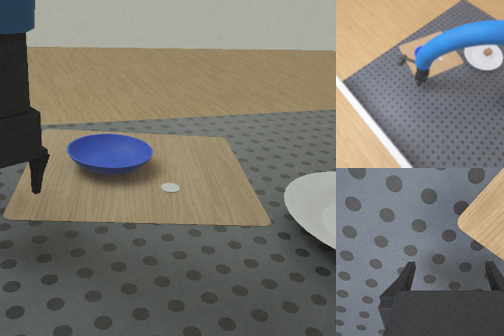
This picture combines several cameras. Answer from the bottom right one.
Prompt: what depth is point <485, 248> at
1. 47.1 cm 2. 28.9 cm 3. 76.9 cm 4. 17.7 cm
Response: 4

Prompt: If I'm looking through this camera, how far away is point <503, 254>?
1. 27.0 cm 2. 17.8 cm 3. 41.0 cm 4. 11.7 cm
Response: 2

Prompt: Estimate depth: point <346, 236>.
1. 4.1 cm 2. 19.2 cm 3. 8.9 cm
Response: 2

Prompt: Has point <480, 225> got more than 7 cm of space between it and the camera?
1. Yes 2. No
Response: 1

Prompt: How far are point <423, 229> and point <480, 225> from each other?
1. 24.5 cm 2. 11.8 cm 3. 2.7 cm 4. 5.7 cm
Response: 4

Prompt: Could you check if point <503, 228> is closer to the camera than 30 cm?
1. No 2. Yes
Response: 2

